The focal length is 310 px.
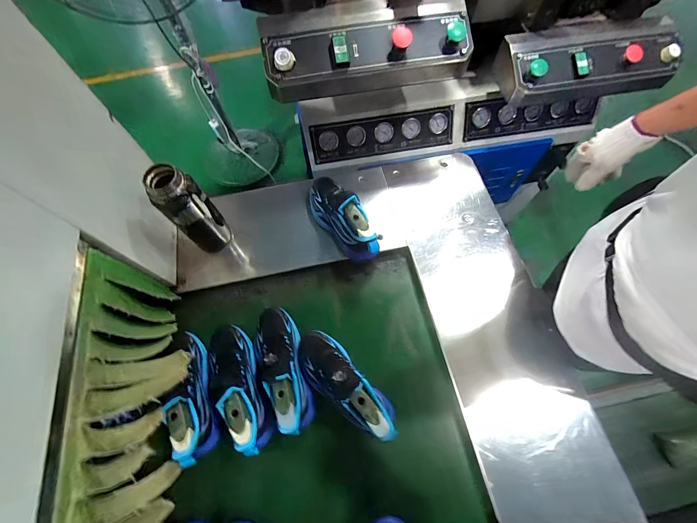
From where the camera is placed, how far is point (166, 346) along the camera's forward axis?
0.592 metres

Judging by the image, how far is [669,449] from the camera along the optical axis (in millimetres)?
958

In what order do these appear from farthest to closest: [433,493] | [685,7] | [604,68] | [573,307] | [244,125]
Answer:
1. [244,125]
2. [685,7]
3. [604,68]
4. [433,493]
5. [573,307]

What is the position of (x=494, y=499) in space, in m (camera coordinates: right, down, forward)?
(0.248, 0.406, 0.528)

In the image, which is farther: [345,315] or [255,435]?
[345,315]

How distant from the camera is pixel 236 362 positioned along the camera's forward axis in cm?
58.7

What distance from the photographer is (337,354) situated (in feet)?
1.950

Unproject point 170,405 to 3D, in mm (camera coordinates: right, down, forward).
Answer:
(-292, 236, 509)

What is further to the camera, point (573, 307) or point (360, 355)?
point (360, 355)

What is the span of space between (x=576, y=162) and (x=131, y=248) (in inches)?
35.08

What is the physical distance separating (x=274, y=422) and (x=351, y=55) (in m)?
0.716

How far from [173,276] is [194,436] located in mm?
340

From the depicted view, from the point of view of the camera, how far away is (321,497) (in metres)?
0.584

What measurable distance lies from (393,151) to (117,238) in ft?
2.379

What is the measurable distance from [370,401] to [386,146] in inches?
27.71

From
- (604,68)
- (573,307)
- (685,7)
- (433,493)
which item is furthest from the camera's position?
(685,7)

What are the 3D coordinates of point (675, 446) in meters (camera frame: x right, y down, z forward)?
(1.008, 0.569, 0.951)

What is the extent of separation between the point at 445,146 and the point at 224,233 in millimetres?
688

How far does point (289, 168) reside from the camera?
67.57 inches

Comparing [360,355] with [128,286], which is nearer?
[128,286]

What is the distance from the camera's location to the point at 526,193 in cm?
126.0

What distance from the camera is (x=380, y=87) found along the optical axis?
65.2 centimetres

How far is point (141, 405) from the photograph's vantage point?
0.484 meters
